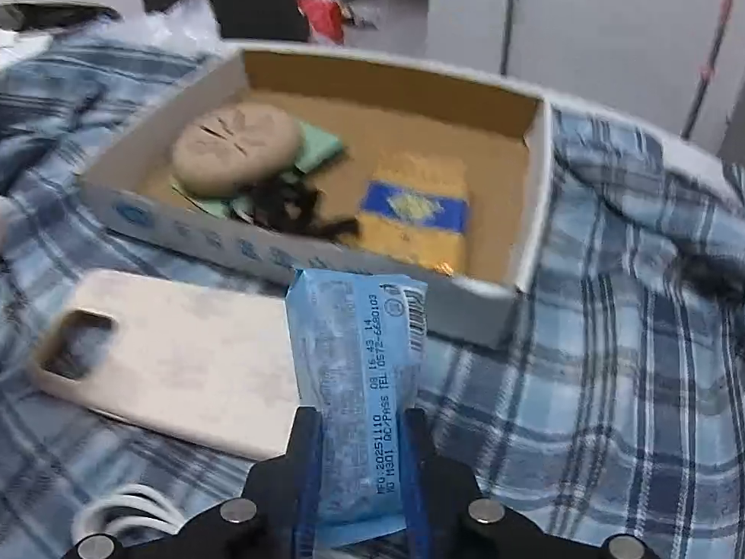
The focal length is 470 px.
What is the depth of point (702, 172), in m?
0.31
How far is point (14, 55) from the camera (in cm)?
39.0
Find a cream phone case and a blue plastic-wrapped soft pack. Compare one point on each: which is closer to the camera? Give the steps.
Cream phone case: pixel (179, 357), depth ≈ 18.5 cm
Blue plastic-wrapped soft pack: pixel (354, 372), depth ≈ 12.7 cm
Compare the depths: 12.7 < 18.5
Closer to the camera: blue plastic-wrapped soft pack
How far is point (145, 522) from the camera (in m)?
0.14
